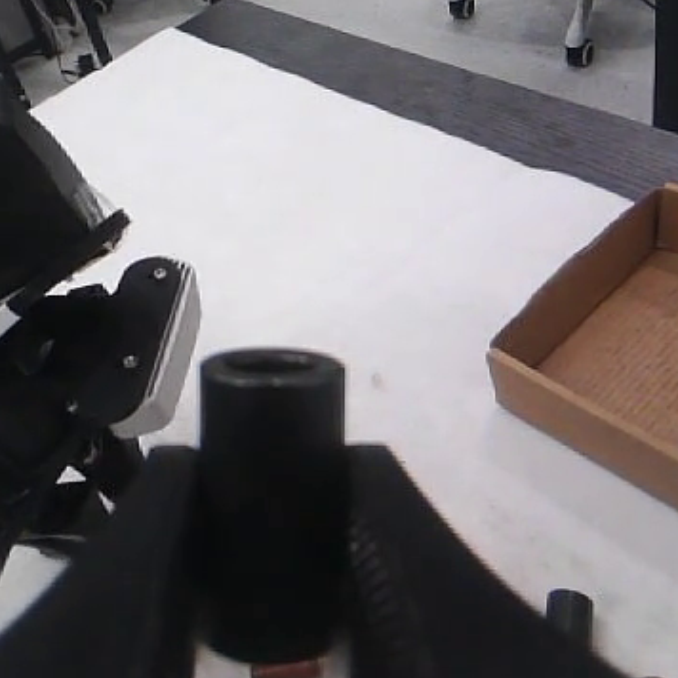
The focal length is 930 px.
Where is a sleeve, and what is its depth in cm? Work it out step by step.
Position in the image: (275, 416)
Opposite edges: (271, 349), (271, 663)
Apparent size = 663 - 349 = 314 px
True size ~ 3.5 cm
Depth = focal length * true size / apparent size = 930 * 3.5 / 314 = 10.4 cm
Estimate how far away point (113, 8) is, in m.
2.729
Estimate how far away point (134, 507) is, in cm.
9.8
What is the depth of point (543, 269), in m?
0.536
